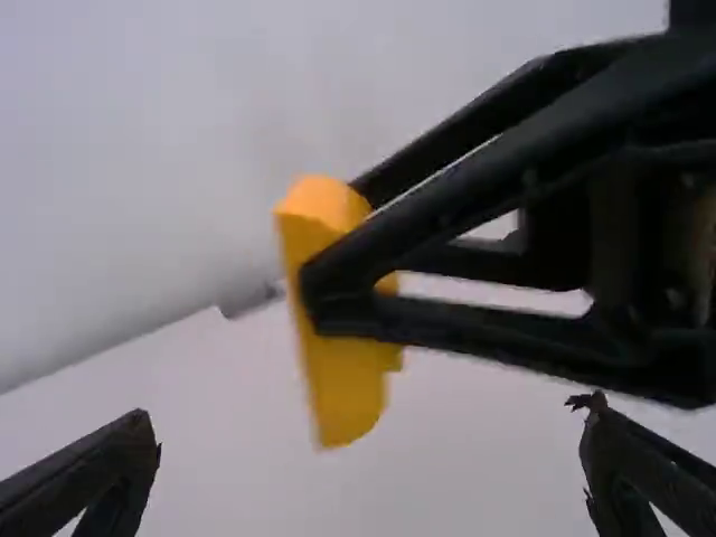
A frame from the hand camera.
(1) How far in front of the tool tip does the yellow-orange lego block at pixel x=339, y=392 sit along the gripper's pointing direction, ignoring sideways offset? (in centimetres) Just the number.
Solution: 0.8
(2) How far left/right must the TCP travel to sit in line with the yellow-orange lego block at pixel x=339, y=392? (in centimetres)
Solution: left: 0.7
